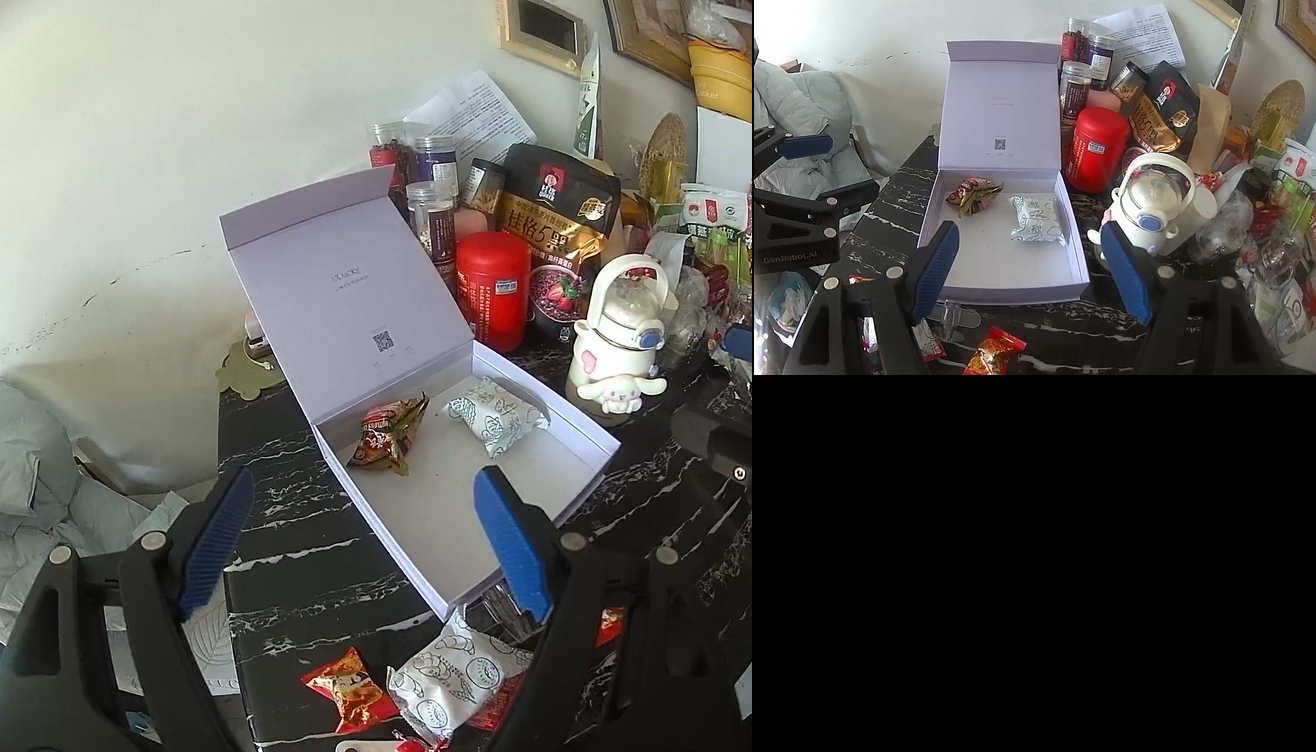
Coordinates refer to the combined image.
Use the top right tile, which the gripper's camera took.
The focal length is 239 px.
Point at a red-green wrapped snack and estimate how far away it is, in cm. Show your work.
Pixel: (973, 196)
Edge pixels: (957, 212), (988, 180)
Span in the image = √((988 - 957)² + (212 - 180)²) = 45 px
Actual span ≈ 7.4 cm
Depth = focal length · actual span / span in the image = 239 · 7.4 / 45 = 39.3 cm
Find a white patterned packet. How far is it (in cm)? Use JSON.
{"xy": [1038, 219], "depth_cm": 34.6}
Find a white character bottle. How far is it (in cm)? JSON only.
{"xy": [1156, 202], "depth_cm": 24.7}
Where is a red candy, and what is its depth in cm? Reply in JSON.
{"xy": [993, 355], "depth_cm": 20.1}
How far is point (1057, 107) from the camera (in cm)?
45.5
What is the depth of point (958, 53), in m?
0.432
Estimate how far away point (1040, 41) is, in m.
0.533
